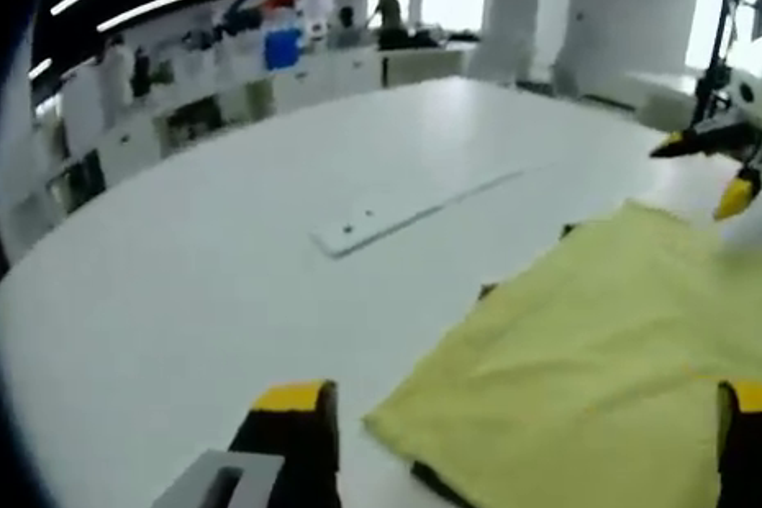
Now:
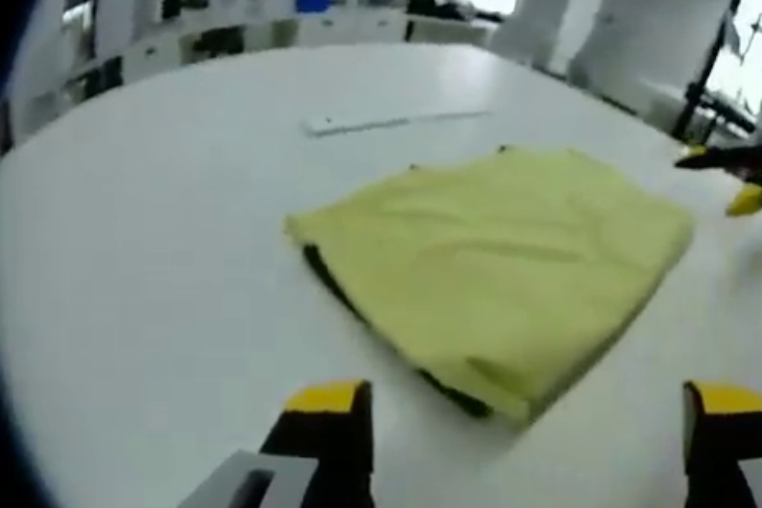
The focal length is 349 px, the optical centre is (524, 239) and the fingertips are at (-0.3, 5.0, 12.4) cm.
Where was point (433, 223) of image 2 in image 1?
[543, 379]
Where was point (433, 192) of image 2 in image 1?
[525, 329]
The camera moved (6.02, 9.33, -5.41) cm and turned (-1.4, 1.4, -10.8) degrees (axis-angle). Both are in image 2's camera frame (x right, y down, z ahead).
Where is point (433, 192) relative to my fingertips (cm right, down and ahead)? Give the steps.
Same point in image 1: (525, 329)
Lens distortion: small
With the camera's turn undone = (525, 329) rotated by (1.4, -1.4, 10.8) degrees = (501, 318)
Shift in y = 318 - 192 = 126 px
Pixels from centre = 318 - 239 = 79 px
Depth = (focal length * move down - pixels from centre * move ahead) / shift = (349 * 9.33 - 79 * (-5.41)) / 126 = (3256.17 - (-427.39)) / 126 = 3683.56 / 126 = 29.2 cm
Right of the camera: about -7.9 cm
Down from the camera: about -4.1 cm
From the fingertips = (right, down, depth) - fingertips = (-7.9, -4.1, 29.2) - (-0.3, 5.0, 12.4) = (-7.6, -9.1, 16.8) cm
If I closed now, would that point be between the fingertips? no
